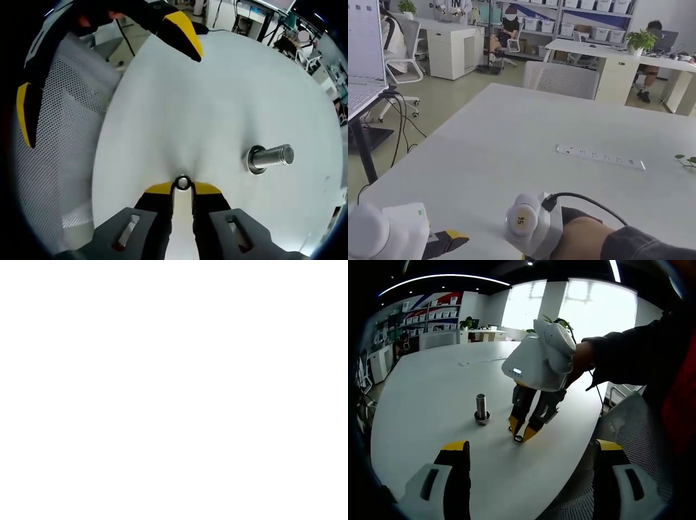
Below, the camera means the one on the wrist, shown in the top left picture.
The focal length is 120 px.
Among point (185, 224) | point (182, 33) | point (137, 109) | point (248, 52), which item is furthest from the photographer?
point (248, 52)

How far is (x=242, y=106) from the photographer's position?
150 mm

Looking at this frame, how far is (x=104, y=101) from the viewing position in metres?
0.164

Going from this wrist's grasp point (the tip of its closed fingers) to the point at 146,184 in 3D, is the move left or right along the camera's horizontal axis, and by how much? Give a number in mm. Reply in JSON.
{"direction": "left", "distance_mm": 42}

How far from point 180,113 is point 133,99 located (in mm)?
76

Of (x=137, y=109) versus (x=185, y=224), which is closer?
(x=185, y=224)

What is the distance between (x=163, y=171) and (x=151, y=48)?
0.247 metres

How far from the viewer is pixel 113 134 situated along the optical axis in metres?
0.146

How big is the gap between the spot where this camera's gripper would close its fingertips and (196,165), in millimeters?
29

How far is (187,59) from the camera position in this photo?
0.183 meters

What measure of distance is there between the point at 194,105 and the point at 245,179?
0.396ft

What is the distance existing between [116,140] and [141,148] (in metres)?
0.040

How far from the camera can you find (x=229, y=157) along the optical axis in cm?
13.0

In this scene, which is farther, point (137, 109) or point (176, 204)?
point (137, 109)

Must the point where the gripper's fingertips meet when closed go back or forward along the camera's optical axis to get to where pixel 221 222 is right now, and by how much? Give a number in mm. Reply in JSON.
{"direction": "back", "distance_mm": 79}

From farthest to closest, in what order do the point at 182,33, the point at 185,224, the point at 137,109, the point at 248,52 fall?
the point at 248,52 → the point at 137,109 → the point at 185,224 → the point at 182,33

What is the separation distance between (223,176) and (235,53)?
0.817ft

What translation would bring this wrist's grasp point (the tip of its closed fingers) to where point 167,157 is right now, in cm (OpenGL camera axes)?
(-1.7, 3.2, -0.8)

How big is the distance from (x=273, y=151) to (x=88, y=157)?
0.237m

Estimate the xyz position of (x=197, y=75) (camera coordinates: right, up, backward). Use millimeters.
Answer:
(30, 91, -169)

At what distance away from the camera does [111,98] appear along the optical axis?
169mm

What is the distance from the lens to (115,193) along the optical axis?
0.120m

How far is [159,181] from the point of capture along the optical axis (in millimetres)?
125

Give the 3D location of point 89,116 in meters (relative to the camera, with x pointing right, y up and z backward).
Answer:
(-0.142, 0.025, -0.142)

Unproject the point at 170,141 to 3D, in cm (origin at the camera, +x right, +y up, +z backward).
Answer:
(-1.0, -1.1, -13.9)

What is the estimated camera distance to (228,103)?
15.2cm

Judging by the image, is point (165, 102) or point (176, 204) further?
point (165, 102)
